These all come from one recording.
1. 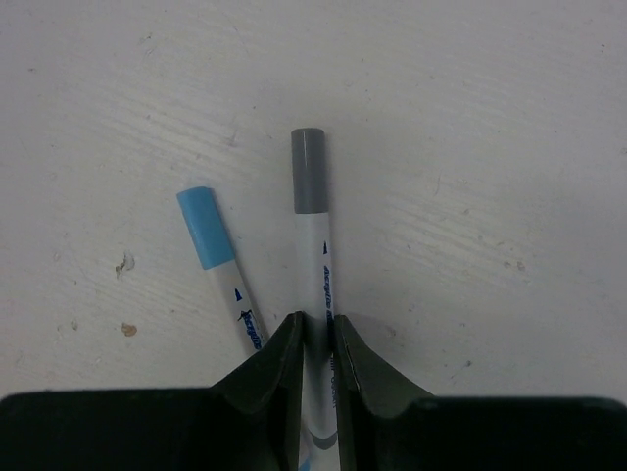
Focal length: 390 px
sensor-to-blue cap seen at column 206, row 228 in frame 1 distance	14.2 centimetres
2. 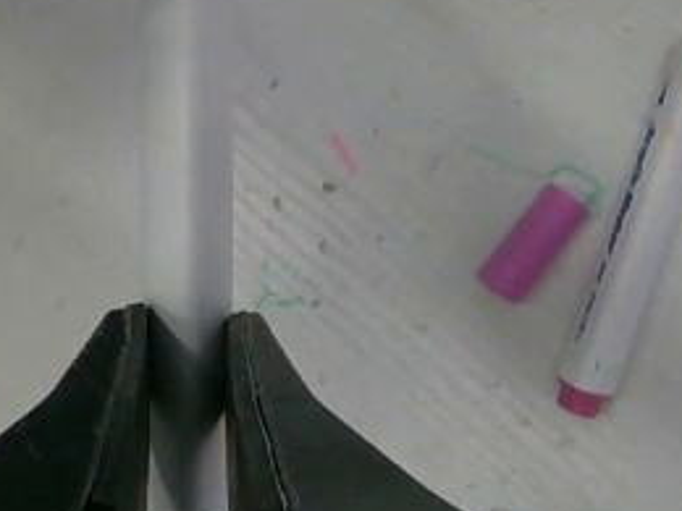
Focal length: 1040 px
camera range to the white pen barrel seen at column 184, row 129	13.4 centimetres
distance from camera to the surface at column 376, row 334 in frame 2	28.4 centimetres
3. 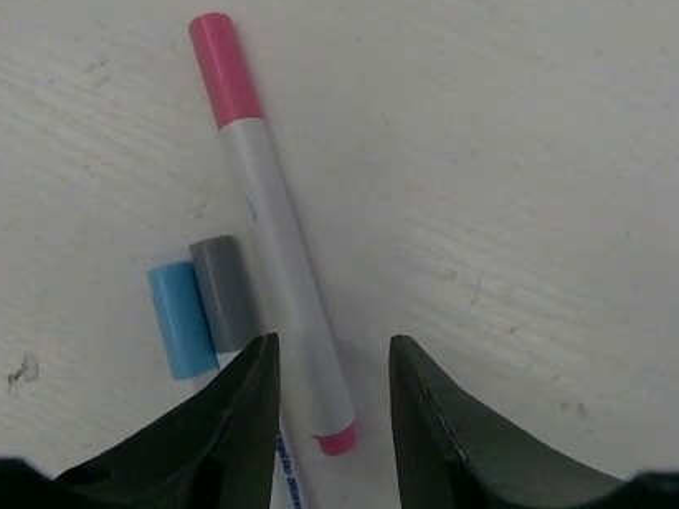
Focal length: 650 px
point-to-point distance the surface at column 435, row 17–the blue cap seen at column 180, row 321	10.8 centimetres
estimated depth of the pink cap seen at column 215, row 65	17.2 centimetres
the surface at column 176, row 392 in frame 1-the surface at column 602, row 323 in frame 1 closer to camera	The surface at column 176, row 392 in frame 1
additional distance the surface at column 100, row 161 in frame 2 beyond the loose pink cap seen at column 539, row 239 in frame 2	4.2 centimetres
